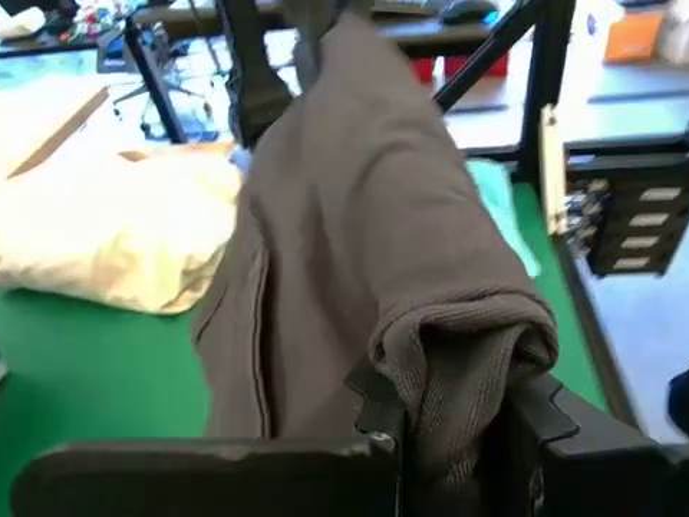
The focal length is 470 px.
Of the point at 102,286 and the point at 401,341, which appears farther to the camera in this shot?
the point at 102,286

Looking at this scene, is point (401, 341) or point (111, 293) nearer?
point (401, 341)

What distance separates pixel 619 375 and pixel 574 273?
0.410ft

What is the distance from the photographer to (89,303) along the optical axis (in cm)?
55.0

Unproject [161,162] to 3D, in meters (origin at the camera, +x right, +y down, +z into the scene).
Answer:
(-0.230, -0.121, 0.606)

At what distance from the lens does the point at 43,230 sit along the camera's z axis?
529 millimetres

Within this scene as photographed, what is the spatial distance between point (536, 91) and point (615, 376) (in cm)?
33.6

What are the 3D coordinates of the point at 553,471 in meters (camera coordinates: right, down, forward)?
(0.024, 0.024, 0.050)

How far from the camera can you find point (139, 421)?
430mm

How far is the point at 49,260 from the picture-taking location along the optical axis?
0.53m

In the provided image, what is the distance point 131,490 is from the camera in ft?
0.12

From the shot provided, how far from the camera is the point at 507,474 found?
0.216 ft

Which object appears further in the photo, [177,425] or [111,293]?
[111,293]

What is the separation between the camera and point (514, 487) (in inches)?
2.49

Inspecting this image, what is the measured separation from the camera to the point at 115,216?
527 mm

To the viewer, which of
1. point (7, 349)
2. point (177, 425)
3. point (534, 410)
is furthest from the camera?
point (7, 349)

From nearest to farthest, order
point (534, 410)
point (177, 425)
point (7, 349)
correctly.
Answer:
point (534, 410) → point (177, 425) → point (7, 349)

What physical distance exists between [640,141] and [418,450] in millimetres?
704

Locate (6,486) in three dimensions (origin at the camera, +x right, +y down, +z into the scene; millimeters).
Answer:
(-279, 188, 400)

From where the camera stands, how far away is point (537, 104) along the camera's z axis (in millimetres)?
542

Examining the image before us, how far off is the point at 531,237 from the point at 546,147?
0.11 meters

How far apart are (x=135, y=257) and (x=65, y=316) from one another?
112 mm
